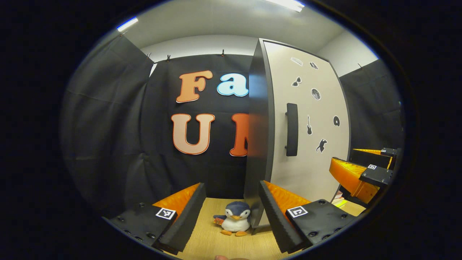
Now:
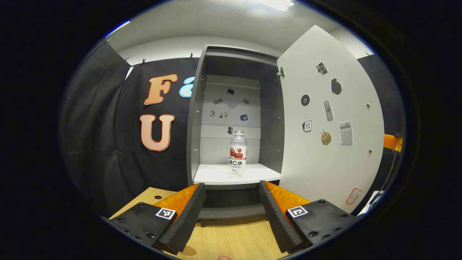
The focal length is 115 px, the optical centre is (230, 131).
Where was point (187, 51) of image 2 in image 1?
[216, 48]
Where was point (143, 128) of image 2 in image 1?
[175, 129]
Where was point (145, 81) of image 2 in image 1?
[174, 77]
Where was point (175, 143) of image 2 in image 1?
[215, 145]
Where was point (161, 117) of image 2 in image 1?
[198, 117]
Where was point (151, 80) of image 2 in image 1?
[181, 76]
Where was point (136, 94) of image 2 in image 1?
[164, 91]
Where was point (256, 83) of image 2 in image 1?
hidden
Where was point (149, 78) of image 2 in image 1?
[180, 75]
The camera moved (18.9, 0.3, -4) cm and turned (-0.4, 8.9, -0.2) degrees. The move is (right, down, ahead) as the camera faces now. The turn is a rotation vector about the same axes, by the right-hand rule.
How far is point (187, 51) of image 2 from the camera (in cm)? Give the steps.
In image 1: (216, 48)
Lens distortion: too large to triangulate
Estimated depth ≈ 85.1 cm
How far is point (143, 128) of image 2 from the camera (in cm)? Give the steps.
In image 1: (175, 129)
Lens distortion: too large to triangulate
Estimated depth ≈ 72.4 cm
